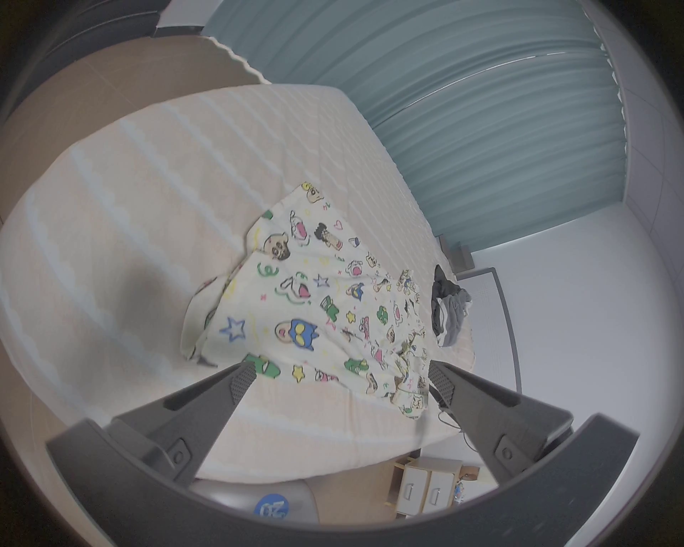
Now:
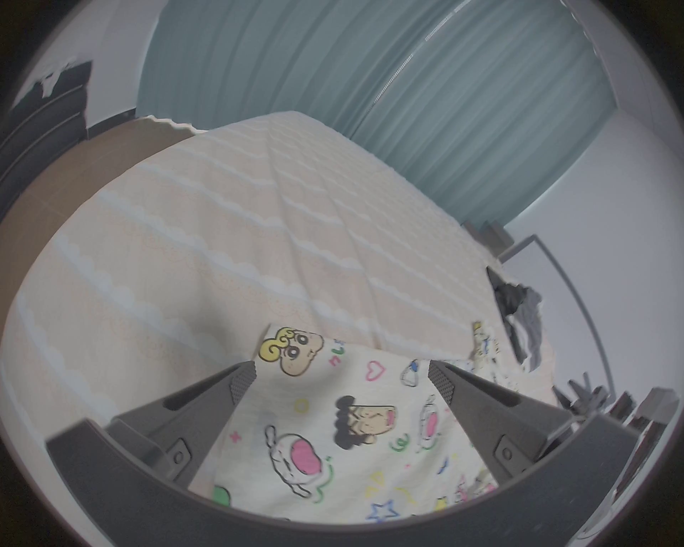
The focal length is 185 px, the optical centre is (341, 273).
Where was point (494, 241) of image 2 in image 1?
[458, 260]
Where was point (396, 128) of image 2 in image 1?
[412, 136]
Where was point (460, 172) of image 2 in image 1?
[451, 191]
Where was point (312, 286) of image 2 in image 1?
[322, 184]
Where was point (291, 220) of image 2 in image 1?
[321, 156]
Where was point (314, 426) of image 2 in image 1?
[309, 223]
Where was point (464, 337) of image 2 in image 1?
[394, 270]
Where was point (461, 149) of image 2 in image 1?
[458, 174]
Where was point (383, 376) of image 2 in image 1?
[341, 231]
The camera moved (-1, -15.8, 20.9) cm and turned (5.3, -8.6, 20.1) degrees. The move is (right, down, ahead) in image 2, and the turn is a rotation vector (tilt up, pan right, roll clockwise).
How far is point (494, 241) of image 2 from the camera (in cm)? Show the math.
Match in image 1: (458, 260)
Lens distortion: too large to triangulate
Depth ≈ 146.5 cm
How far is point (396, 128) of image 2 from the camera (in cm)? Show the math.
Match in image 1: (412, 136)
Lens distortion: too large to triangulate
Depth ≈ 94.8 cm
